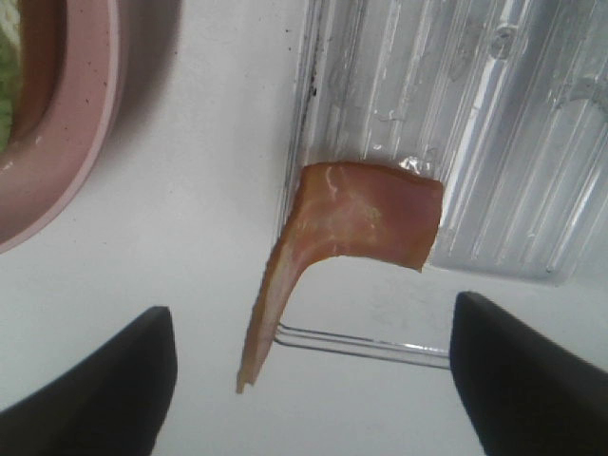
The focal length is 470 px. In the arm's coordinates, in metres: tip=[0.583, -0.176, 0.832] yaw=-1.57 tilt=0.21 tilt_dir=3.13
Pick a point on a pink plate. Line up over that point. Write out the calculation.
Pink plate: at (45, 166)
Where the gripper would land: (301, 191)
Gap right in the image ≈ -0.098 m
Gap up in the image ≈ 0.004 m
Image right, in the arm's axes = (cos(yaw), sin(yaw)) = (cos(-1.57), sin(-1.57)) = (0.001, -1.000)
Image up, in the arm's axes = (-sin(yaw), cos(yaw)) = (1.000, 0.001)
Move = gap right × image right + gap up × image up = -0.098 × (0.001, -1.000) + 0.004 × (1.000, 0.001) = (0.004, 0.098) m
Target = tip + move = (0.583, -0.176) + (0.004, 0.098) = (0.587, -0.078) m
Length of the move = √(0.004² + 0.098²) = 0.098 m
Lined up before the move (within 0.02 m)? 0.098 ≥ 0.02, so no
